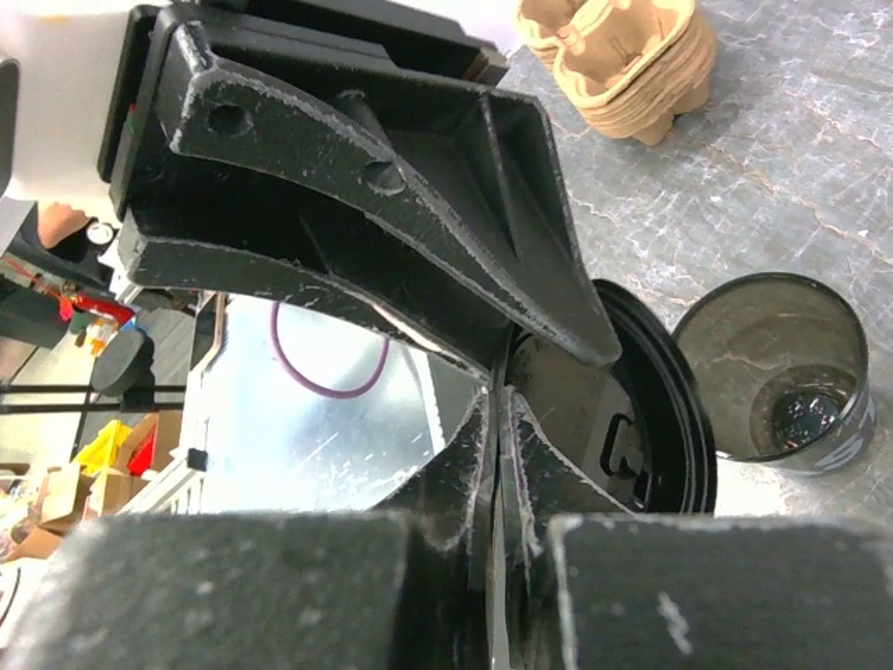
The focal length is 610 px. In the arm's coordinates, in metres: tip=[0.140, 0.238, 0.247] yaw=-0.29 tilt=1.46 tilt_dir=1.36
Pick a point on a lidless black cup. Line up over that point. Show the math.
Lidless black cup: at (769, 335)
Where the gripper would land: (603, 459)
Error right in the image ≈ 0.026 m
Error up in the image ≈ 0.106 m
Image right, in the arm's axes = (cos(yaw), sin(yaw)) = (cos(-0.29), sin(-0.29)) = (0.958, -0.286)
Image up, in the arm's axes = (-sin(yaw), cos(yaw)) = (0.286, 0.958)
Move = error right · image right + error up · image up = 0.026 · (0.958, -0.286) + 0.106 · (0.286, 0.958) = (0.055, 0.094) m
Target = tip + move = (0.140, 0.238) + (0.055, 0.094) = (0.195, 0.332) m
Length of the move = √(0.055² + 0.094²) = 0.109 m
Lined up already (within 0.02 m)? 0.109 ≥ 0.02, so no
